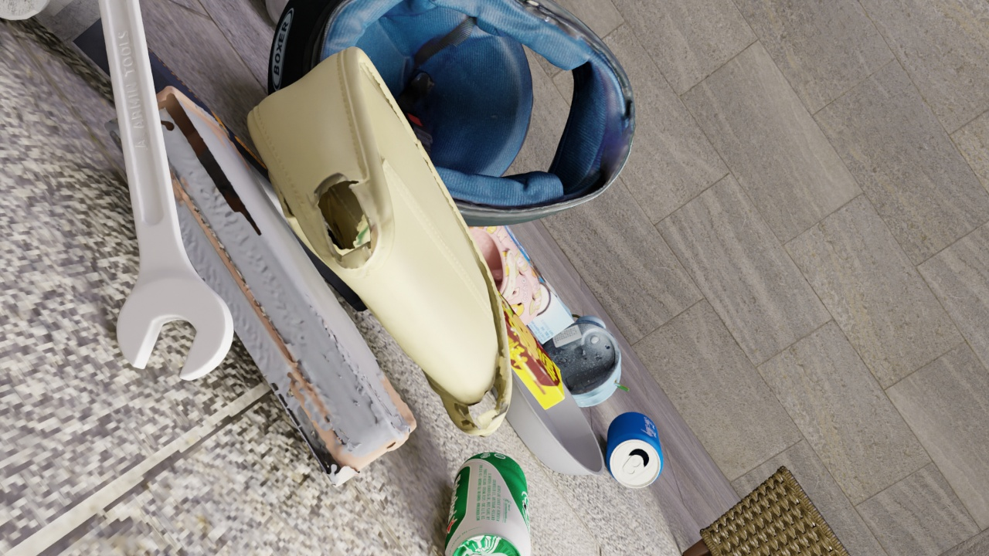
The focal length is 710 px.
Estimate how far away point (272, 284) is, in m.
0.34
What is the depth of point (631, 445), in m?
1.01
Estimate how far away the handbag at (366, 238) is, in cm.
47.1
